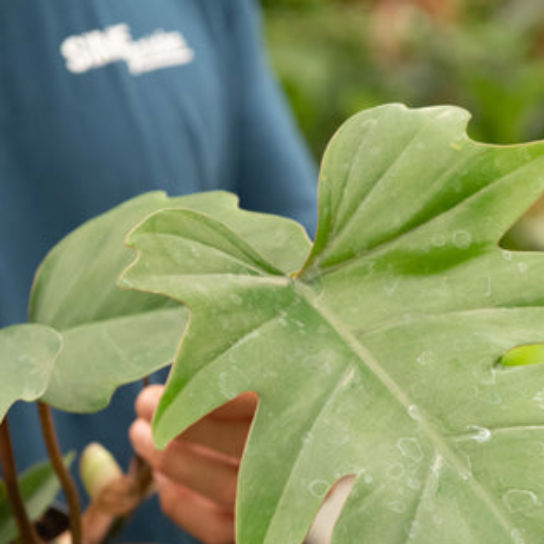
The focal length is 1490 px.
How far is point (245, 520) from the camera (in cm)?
53.0
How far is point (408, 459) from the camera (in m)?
0.55
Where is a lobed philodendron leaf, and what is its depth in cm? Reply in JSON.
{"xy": [447, 428], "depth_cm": 55.5}
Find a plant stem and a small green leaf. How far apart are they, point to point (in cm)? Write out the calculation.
Plant stem: pixel (71, 513), depth ~ 62.0 cm
Small green leaf: pixel (113, 310), depth ~ 61.7 cm
Gap in the image plane ~ 8.6 cm
Depth gap = 62.0 - 61.7 = 0.3 cm
Total distance = sqrt(gap in the image plane**2 + depth gap**2) = sqrt(8.6**2 + 0.3**2) = 8.6 cm
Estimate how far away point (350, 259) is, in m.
0.60
